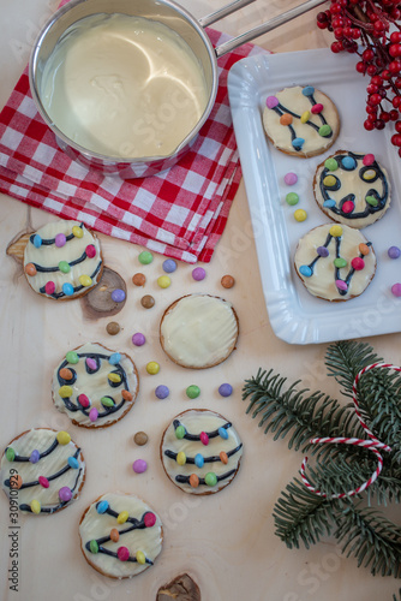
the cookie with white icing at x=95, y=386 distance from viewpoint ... 31.7 in
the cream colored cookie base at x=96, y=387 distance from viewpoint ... 31.7 in
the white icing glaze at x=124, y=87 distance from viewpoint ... 31.7 in
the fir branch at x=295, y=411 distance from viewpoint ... 30.0 in
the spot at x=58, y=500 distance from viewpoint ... 31.2 in
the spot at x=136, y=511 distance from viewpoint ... 31.1 in
